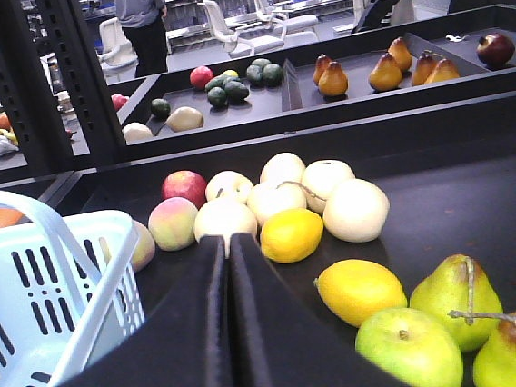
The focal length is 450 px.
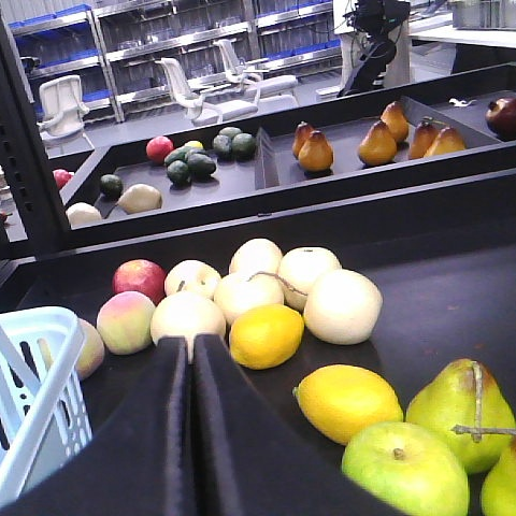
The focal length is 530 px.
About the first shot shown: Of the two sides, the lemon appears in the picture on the right.
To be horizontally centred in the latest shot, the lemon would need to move left.
